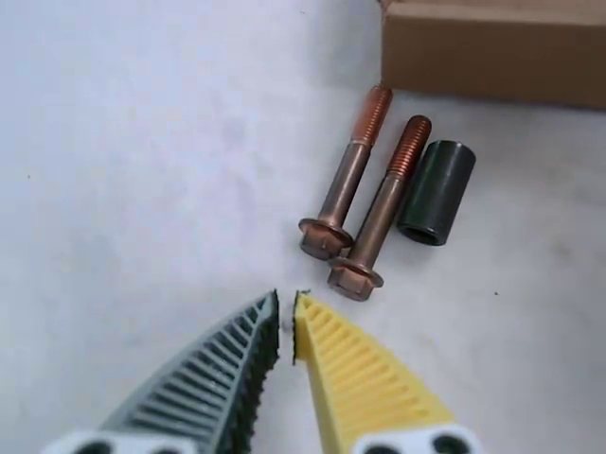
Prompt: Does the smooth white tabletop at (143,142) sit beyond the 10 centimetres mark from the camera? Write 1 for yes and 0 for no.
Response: 1

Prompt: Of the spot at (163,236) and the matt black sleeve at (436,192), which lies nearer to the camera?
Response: The matt black sleeve at (436,192)

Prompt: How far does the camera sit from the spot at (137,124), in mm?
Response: 196 millimetres

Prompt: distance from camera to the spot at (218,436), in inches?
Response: 3.1 inches

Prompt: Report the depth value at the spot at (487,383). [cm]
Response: 14.1 centimetres

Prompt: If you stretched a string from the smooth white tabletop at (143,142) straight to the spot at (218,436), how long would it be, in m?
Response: 0.148 metres

